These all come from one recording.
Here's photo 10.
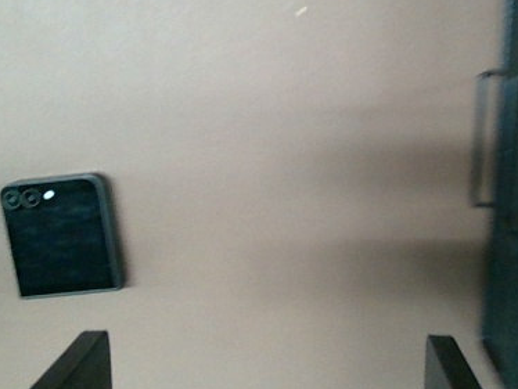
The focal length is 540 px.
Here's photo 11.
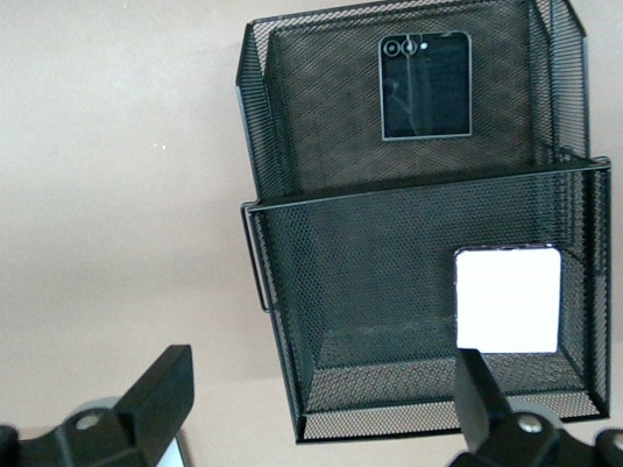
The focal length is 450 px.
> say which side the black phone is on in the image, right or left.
right
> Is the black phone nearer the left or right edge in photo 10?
left
